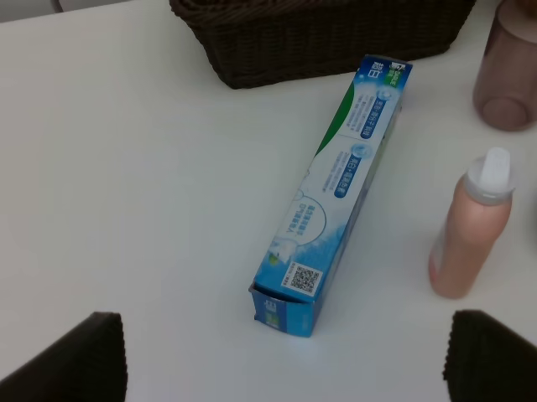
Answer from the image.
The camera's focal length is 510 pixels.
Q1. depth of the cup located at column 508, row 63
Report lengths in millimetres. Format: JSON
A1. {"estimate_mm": 399}

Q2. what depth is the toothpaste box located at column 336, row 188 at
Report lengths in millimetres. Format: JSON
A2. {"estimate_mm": 354}

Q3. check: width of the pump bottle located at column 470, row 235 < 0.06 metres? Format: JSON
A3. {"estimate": true}

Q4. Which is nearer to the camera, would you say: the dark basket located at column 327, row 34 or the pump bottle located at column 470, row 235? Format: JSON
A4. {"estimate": "pump bottle"}

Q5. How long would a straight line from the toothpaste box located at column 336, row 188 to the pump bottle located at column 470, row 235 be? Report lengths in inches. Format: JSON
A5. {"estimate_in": 3.7}

